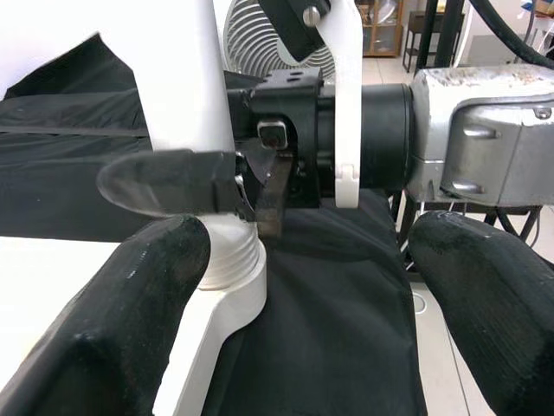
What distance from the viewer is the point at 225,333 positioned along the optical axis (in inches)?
7.45

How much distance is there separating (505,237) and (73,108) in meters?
0.540

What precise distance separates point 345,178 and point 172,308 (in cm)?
7.8

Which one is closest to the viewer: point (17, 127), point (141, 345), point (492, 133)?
point (141, 345)

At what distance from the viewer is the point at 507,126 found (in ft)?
0.360

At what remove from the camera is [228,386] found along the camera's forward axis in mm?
174

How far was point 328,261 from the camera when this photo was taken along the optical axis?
0.785 feet

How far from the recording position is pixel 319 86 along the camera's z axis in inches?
5.48

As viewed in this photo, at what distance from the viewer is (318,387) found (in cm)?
17.1

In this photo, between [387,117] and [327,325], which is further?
[327,325]

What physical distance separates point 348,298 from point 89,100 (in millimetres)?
469

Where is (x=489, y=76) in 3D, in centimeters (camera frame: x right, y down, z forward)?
(6.7, -4.2, 11.4)

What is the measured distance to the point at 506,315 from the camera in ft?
0.212

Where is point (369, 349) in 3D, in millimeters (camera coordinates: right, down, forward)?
(46, 75, 185)

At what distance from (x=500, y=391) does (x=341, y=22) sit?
0.102 m

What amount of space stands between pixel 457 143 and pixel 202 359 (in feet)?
0.452

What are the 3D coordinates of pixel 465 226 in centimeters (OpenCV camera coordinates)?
(4.3, 0.5, 8.3)

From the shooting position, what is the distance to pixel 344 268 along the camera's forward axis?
0.233m

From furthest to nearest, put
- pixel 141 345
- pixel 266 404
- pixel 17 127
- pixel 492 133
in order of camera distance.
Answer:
pixel 17 127 > pixel 266 404 > pixel 492 133 > pixel 141 345

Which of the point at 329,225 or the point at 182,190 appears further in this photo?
the point at 329,225

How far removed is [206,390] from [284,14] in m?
0.162

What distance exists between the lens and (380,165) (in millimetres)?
130

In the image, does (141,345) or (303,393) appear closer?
(141,345)
